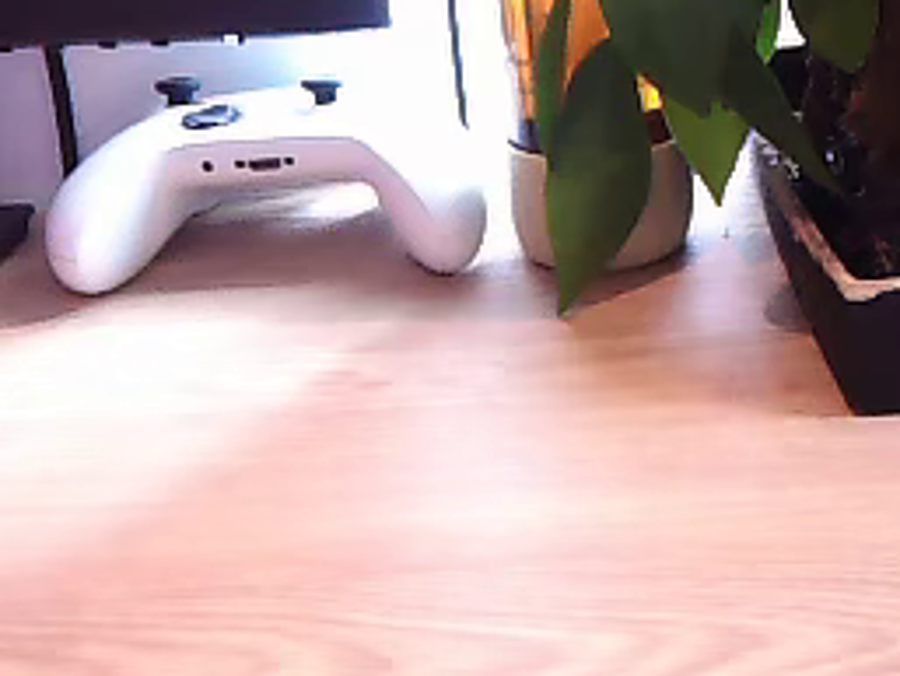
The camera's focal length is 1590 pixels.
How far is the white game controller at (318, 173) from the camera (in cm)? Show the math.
True span: about 14.5 cm
Opposite edges: (61, 189), (473, 165)
Span in the image = sqrt((473 - 61)^2 + (189 - 165)^2) = 413 px
Depth = focal length * true span / span in the image = 1590 * 14.5 / 413 = 55.8 cm
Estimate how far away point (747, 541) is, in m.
0.399
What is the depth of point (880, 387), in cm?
44.1
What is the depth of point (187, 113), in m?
0.575
